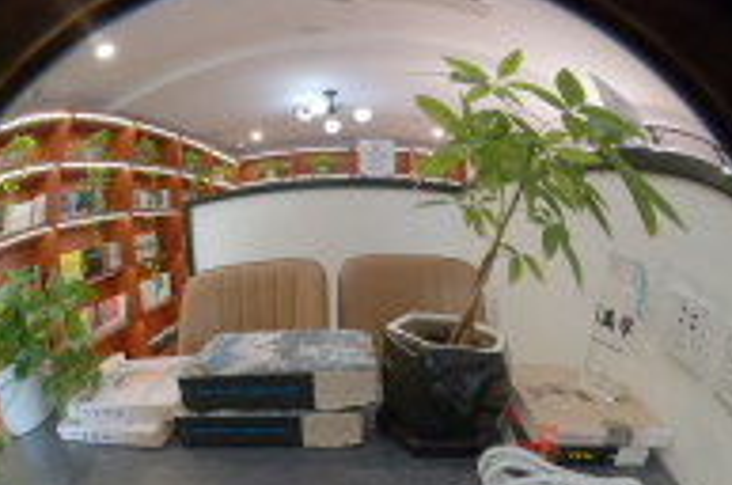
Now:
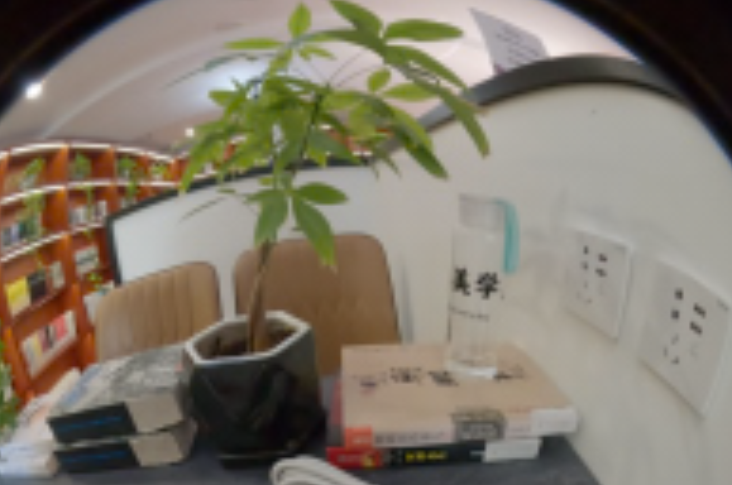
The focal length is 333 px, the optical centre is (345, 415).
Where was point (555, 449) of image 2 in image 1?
[653, 460]
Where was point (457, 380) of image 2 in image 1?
[593, 399]
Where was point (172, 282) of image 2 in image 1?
[275, 274]
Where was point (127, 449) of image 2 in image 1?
[294, 425]
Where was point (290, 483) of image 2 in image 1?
[500, 467]
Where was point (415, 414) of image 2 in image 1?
[579, 420]
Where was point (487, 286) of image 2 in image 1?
[626, 326]
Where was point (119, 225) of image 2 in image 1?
[198, 212]
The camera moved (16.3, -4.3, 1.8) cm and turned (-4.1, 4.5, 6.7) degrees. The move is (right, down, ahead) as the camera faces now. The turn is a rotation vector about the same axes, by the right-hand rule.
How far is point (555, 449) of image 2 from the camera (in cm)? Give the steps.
Match in image 1: (653, 460)
Lens distortion: too large to triangulate
Estimated depth: about 30.1 cm
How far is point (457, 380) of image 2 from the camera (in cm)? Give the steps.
Match in image 1: (593, 399)
Lens distortion: too large to triangulate
Estimated depth: about 33.2 cm
